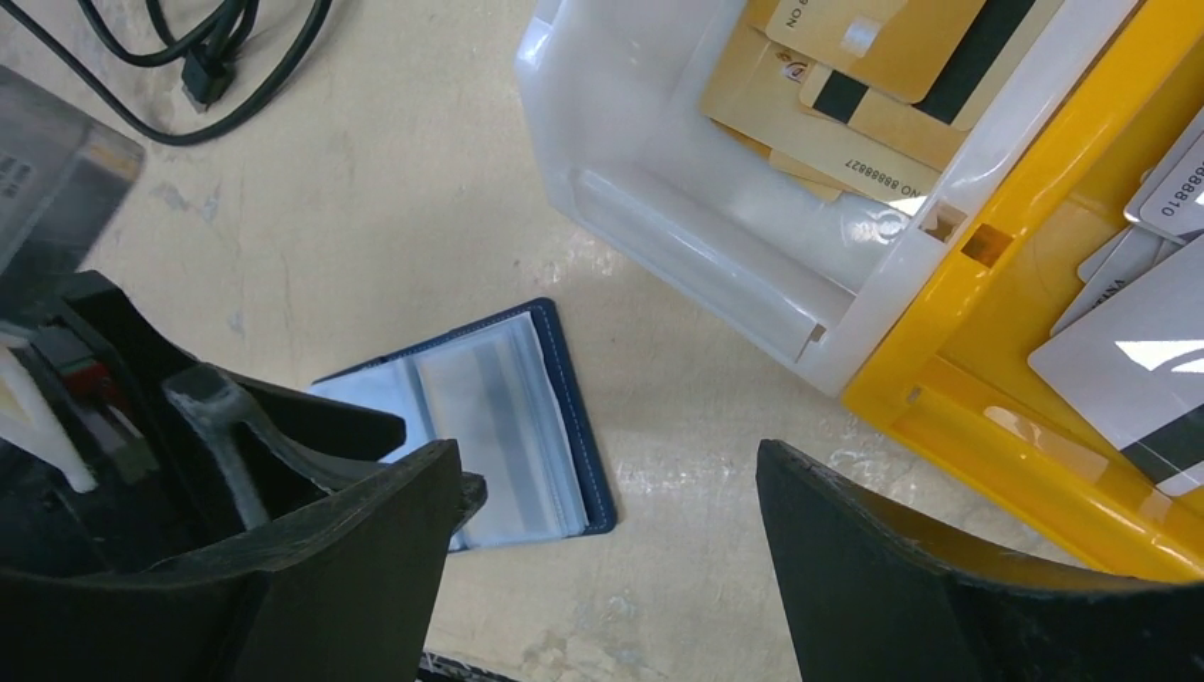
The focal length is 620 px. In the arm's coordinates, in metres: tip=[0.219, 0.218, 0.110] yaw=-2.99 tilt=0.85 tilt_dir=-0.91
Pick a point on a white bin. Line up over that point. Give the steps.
White bin: at (791, 280)
Going straight down, the gripper lands at: (733, 397)
Error right in the picture ~ 0.027 m
Error up in the picture ~ 0.043 m
Picture right, in the arm's axes = (cos(yaw), sin(yaw)) = (cos(-2.99), sin(-2.99)) = (-0.989, -0.151)
Picture up, in the arm's axes = (-sin(yaw), cos(yaw)) = (0.151, -0.989)
Move = error right * picture right + error up * picture up = 0.027 * (-0.989, -0.151) + 0.043 * (0.151, -0.989) = (-0.020, -0.047) m
Goal = tip + move = (0.219, 0.218) + (-0.020, -0.047) = (0.199, 0.171) m
Distance to move = sqrt((-0.020)**2 + (-0.047)**2) = 0.051 m
Lined up before moving (within 0.02 m)? 0.051 >= 0.02, so no
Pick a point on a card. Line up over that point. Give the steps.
Card: at (888, 41)
Going straight down, the gripper lands at: (733, 397)
Error right in the picture ~ 0.051 m
Error up in the picture ~ 0.114 m
Picture right, in the arm's axes = (cos(yaw), sin(yaw)) = (cos(-2.99), sin(-2.99)) = (-0.989, -0.151)
Picture up, in the arm's axes = (-sin(yaw), cos(yaw)) = (0.151, -0.989)
Move = error right * picture right + error up * picture up = 0.051 * (-0.989, -0.151) + 0.114 * (0.151, -0.989) = (-0.033, -0.120) m
Goal = tip + move = (0.219, 0.218) + (-0.033, -0.120) = (0.186, 0.098) m
Distance to move = sqrt((-0.033)**2 + (-0.120)**2) = 0.124 m
Lined up before moving (within 0.02 m)? 0.124 >= 0.02, so no
